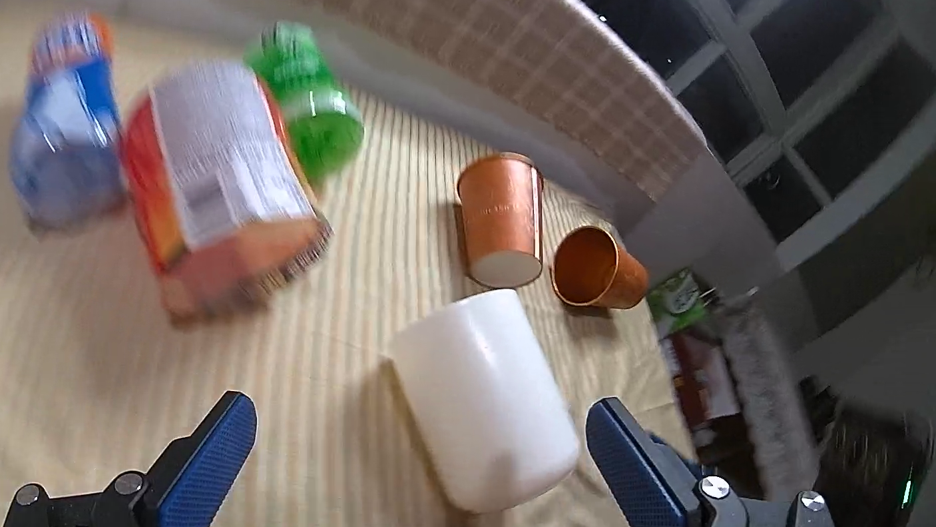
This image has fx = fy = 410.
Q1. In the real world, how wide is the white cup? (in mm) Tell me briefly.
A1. About 68 mm across.

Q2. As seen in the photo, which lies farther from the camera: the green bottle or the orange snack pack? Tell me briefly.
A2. That would be the green bottle.

